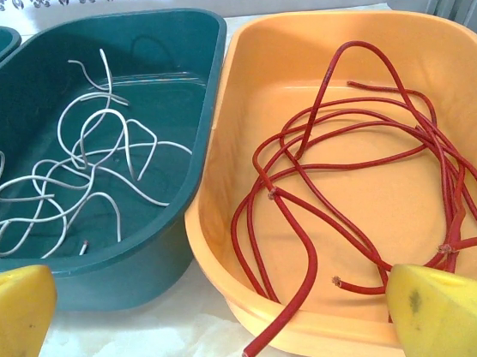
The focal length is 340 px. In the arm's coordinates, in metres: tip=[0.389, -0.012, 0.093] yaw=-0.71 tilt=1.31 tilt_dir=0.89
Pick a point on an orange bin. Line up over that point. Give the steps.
Orange bin: pixel (228, 117)
Spot straight below the gripper: (227, 311)
Error right in the image ≈ 0.002 m
Error up in the image ≈ 0.118 m
Image right, in the arm's axes = (cos(yaw), sin(yaw)) = (cos(-0.71), sin(-0.71)) = (0.758, -0.652)
Image up, in the arm's axes = (-sin(yaw), cos(yaw)) = (0.652, 0.758)
Move = error right * image right + error up * image up = 0.002 * (0.758, -0.652) + 0.118 * (0.652, 0.758) = (0.078, 0.088) m
New position = tip + move = (0.389, -0.012) + (0.078, 0.088) = (0.467, 0.076) m
Distance to move = sqrt(0.078^2 + 0.088^2) = 0.118 m
Lined up before the move (within 0.02 m)? 0.118 >= 0.02, so no
